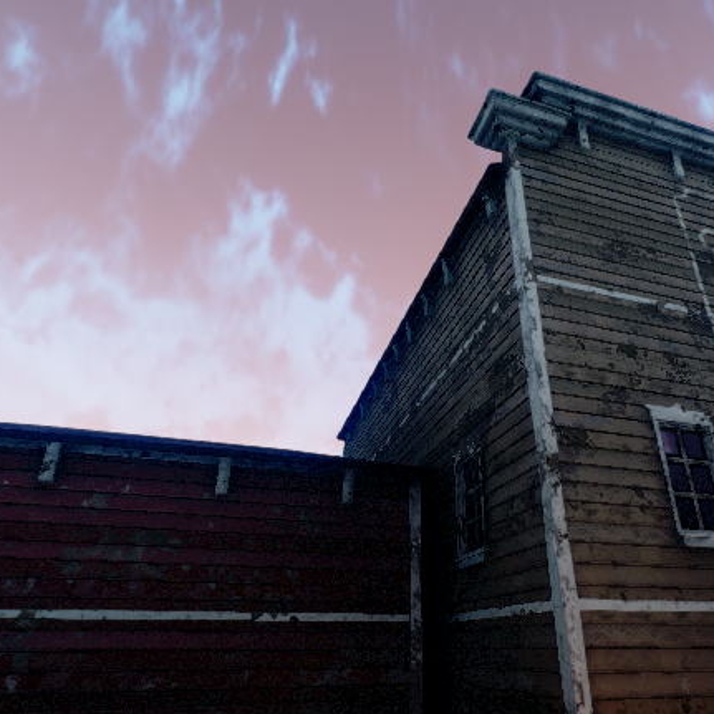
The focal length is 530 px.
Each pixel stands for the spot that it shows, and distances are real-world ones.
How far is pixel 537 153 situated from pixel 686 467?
513cm

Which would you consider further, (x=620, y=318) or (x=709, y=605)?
(x=620, y=318)

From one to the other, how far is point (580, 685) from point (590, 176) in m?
7.14

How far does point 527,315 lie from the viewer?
651 cm

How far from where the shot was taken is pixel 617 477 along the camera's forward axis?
224 inches

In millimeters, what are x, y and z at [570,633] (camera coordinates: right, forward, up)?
(2041, 4737, -2641)

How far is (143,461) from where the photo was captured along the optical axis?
7559 mm

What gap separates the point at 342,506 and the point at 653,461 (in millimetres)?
4301

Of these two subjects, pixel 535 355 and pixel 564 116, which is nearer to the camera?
pixel 535 355

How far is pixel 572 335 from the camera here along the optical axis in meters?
6.54

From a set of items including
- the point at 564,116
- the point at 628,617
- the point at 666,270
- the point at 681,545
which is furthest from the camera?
the point at 564,116

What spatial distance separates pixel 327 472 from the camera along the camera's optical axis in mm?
7983

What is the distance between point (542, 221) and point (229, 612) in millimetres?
6771

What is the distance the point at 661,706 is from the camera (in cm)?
462

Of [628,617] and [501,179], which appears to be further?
[501,179]

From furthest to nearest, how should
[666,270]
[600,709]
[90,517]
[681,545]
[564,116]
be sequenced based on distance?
[564,116]
[666,270]
[90,517]
[681,545]
[600,709]

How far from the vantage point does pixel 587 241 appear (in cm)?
746

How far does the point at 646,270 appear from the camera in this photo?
750 centimetres

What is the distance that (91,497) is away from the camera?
7216mm

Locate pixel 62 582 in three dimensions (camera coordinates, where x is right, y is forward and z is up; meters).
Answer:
(-3.53, 6.70, -2.74)

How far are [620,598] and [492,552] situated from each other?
5.68ft

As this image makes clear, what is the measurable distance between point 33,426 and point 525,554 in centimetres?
742

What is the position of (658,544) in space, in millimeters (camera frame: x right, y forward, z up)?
(3312, 5402, -2055)
